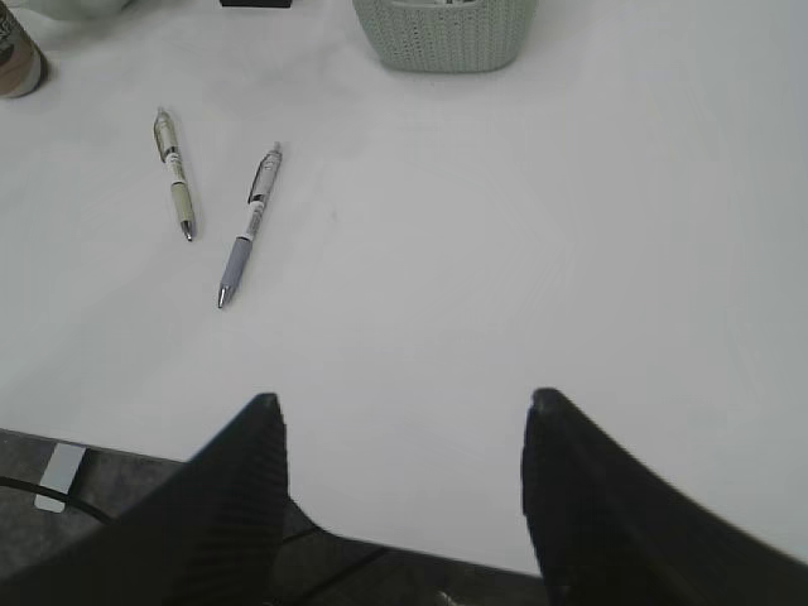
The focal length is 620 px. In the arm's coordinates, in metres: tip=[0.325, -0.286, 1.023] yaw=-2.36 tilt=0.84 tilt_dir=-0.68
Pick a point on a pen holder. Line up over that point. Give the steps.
Pen holder: pixel (431, 34)
Going straight down, the gripper lands at: (452, 499)
Error right in the image ≈ 0.001 m
Error up in the image ≈ 0.337 m
Image right, in the arm's axes = (cos(yaw), sin(yaw)) = (cos(-2.36), sin(-2.36)) = (-0.710, -0.704)
Image up, in the arm's axes = (-sin(yaw), cos(yaw)) = (0.704, -0.710)
Move = error right × image right + error up × image up = 0.001 × (-0.710, -0.704) + 0.337 × (0.704, -0.710) = (0.237, -0.240) m
Target = tip + move = (0.325, -0.286) + (0.237, -0.240) = (0.562, -0.526) m
Length of the move = √(0.237² + (-0.240)²) = 0.337 m
Lined up already (within 0.02 m)? 0.337 ≥ 0.02, so no
